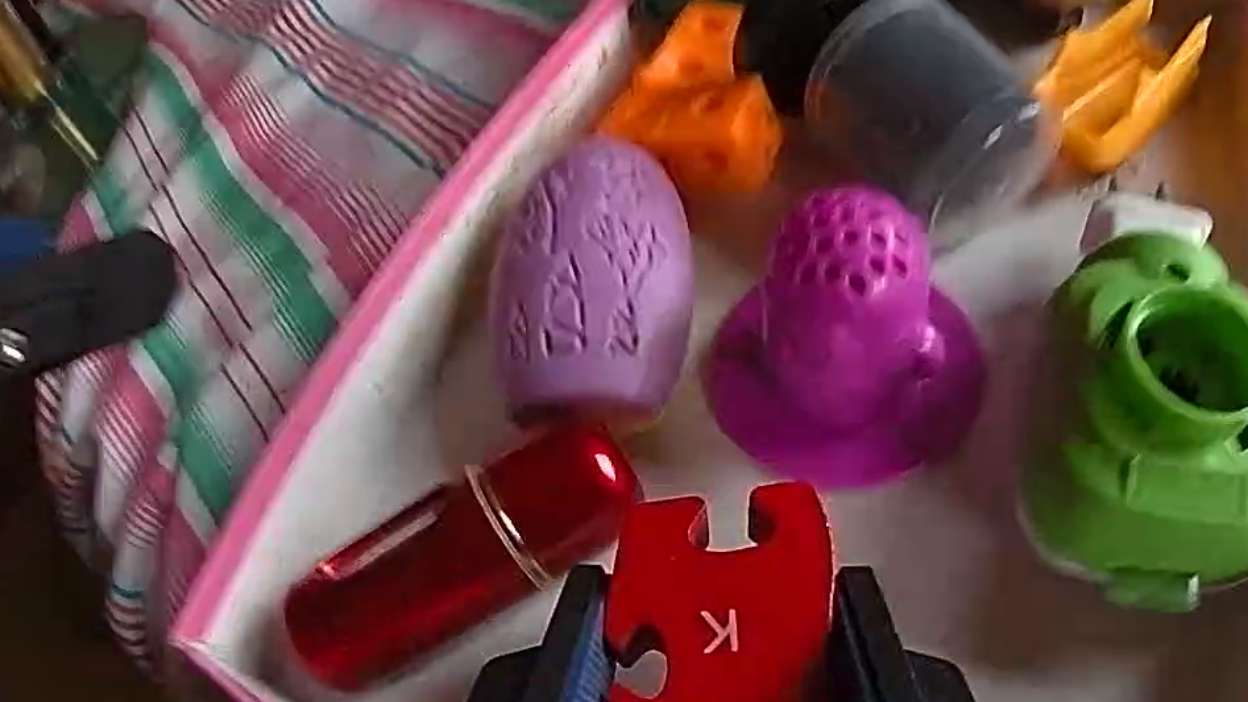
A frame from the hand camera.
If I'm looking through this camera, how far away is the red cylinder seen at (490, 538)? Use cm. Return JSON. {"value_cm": 13.1}
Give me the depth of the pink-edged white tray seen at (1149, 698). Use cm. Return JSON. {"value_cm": 12.2}
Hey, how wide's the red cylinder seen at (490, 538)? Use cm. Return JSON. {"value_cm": 2.3}
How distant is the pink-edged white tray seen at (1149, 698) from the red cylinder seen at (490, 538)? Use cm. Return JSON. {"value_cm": 12.0}
